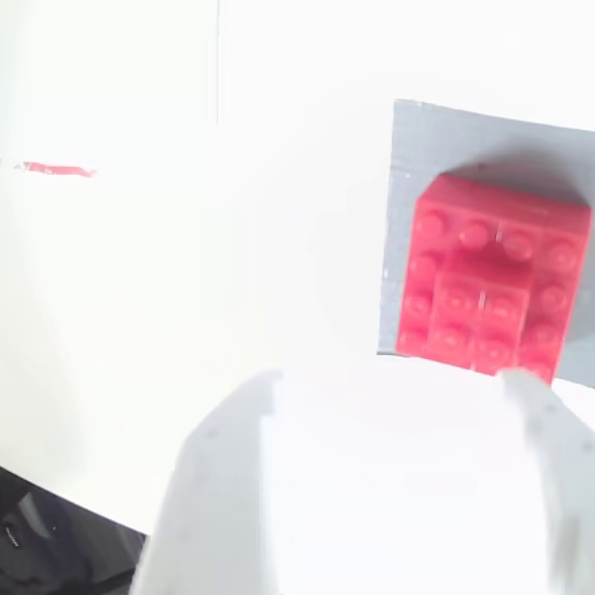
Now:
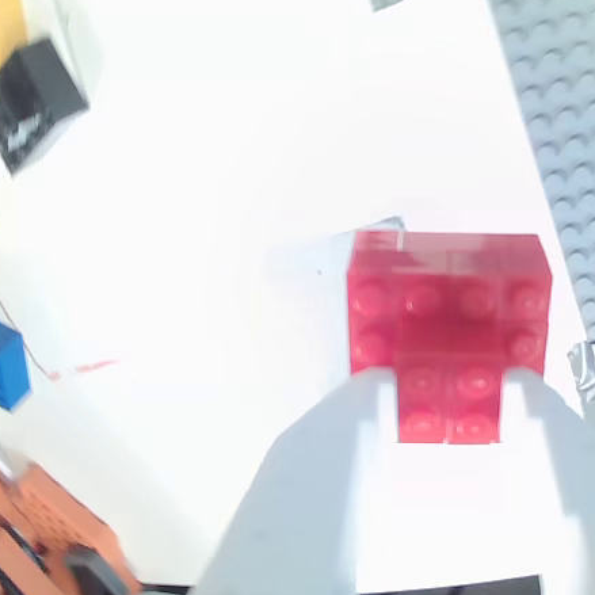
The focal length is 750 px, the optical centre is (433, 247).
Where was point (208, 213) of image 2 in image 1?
[351, 8]
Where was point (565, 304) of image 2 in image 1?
out of view
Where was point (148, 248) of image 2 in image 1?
[223, 26]
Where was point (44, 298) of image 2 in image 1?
[26, 49]
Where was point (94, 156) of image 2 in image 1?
out of view
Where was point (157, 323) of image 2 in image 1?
[178, 141]
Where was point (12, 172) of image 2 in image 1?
out of view
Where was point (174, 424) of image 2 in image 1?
[128, 294]
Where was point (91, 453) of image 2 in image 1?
out of view
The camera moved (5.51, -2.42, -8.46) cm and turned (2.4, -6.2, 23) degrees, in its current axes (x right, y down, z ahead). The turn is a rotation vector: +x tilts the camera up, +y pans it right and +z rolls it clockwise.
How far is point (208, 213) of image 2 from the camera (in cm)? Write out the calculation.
Same point in image 1: (351, 8)
Lens distortion: too large to triangulate
Estimated depth ≈ 23.1 cm
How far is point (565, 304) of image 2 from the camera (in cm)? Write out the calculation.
Same point in image 1: out of view, so can't triangulate
Estimated depth ≈ 21.9 cm
